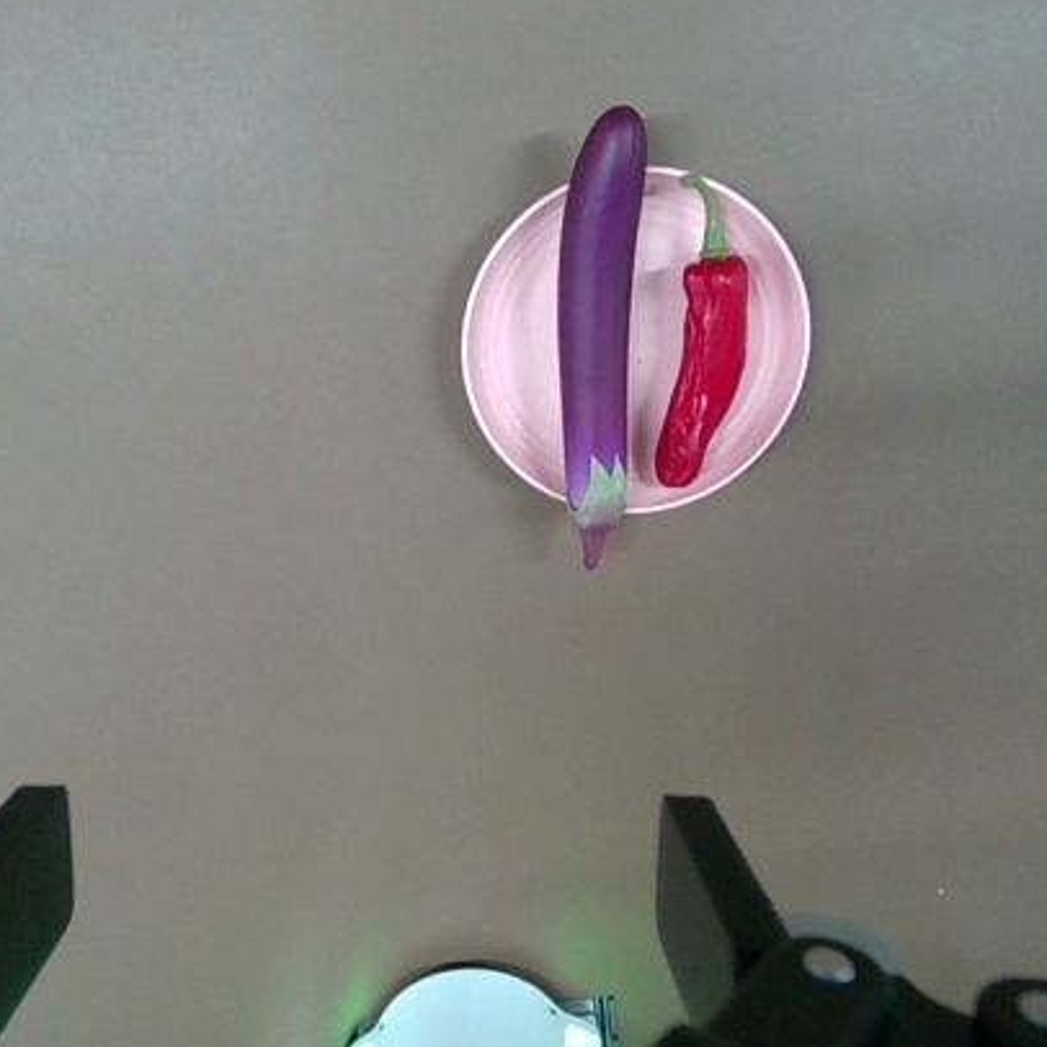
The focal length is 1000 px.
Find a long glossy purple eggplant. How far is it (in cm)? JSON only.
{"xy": [607, 184], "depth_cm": 50.6}
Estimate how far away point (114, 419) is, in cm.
61.2
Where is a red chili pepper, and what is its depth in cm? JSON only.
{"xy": [715, 284], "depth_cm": 54.0}
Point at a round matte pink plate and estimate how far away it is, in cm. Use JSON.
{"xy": [509, 336], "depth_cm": 58.4}
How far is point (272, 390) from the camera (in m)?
0.61
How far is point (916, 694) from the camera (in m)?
0.65
